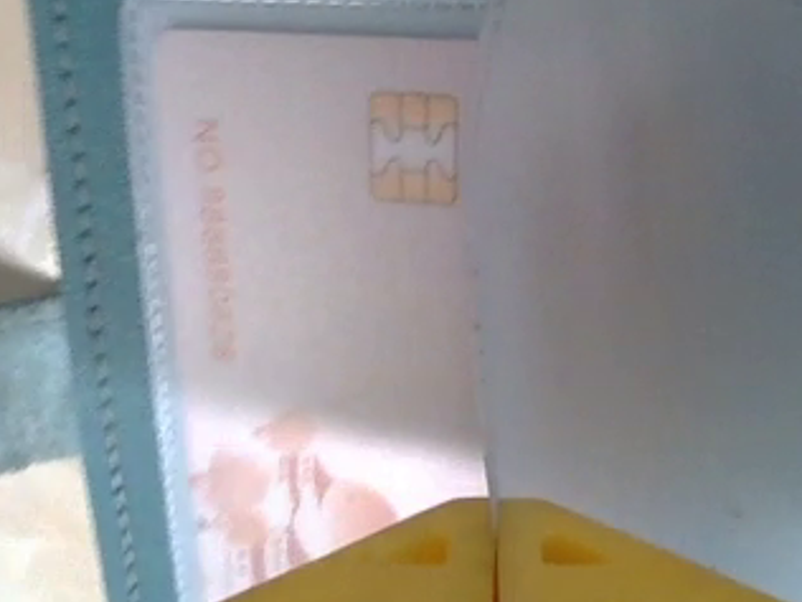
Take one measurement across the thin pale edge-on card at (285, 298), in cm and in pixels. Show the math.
True span ≈ 3.7 cm
Opposite edges: (142, 299), (469, 298)
Span in the image = sqrt((469 - 142)^2 + (299 - 298)^2) = 327 px
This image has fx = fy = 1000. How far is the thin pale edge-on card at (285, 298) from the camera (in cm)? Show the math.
Distance = focal length * true span / span in the image = 1000 * 3.7 / 327 = 11.3 cm
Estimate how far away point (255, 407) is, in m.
0.114
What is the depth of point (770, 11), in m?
0.095
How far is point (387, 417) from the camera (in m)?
0.113
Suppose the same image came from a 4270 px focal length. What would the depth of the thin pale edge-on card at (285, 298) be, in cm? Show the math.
Distance = focal length * true span / span in the image = 4270 * 3.7 / 327 = 48.3 cm
